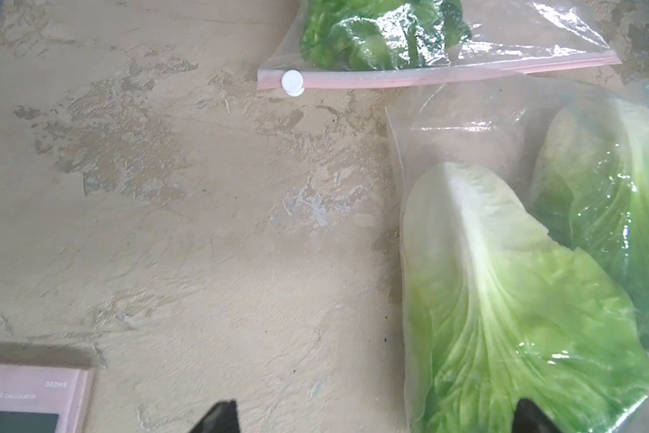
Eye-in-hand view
If I tell the robot to shift its gripper rightward in the camera frame, will that help it reach the pink calculator at pixel (x=2, y=417)?
A. no B. yes
A

Stitching this image onto the left end of a panorama, would the pink calculator at pixel (x=2, y=417) sit nearer the stitch line than the far edge?
A. no B. yes
A

